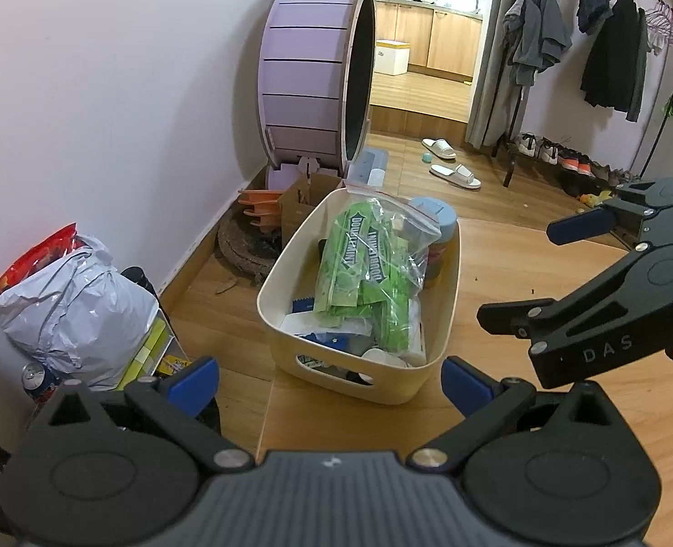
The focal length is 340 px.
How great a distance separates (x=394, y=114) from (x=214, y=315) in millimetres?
1618

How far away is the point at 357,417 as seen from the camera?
244mm

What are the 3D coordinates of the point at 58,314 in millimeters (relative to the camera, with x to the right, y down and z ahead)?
(-433, 61, 392)

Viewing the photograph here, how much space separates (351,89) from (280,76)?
0.706 metres

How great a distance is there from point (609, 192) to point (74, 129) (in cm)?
233.9

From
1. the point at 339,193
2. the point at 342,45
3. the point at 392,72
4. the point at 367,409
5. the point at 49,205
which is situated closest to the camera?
the point at 367,409

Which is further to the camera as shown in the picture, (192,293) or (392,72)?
(392,72)

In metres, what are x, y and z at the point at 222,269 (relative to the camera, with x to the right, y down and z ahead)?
(-0.373, -0.014, 1.070)

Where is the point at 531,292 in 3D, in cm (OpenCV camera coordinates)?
(22.8, 2.1, 34.9)

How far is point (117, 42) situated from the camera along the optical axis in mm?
456

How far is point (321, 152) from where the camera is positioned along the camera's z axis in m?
1.078

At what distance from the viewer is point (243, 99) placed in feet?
3.480

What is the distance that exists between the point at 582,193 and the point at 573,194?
6.9cm

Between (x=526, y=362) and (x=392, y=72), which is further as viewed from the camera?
(x=392, y=72)

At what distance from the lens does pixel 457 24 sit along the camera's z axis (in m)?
2.382

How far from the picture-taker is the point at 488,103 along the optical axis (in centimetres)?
158.2

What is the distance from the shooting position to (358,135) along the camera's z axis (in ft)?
4.924

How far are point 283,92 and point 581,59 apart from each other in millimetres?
1735

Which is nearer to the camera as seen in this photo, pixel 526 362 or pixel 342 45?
pixel 526 362

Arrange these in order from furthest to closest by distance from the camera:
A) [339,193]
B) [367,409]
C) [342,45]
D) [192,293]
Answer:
[192,293]
[342,45]
[339,193]
[367,409]

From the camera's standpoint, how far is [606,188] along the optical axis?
1494mm

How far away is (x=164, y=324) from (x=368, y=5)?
135.5cm

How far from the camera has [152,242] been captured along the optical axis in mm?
785
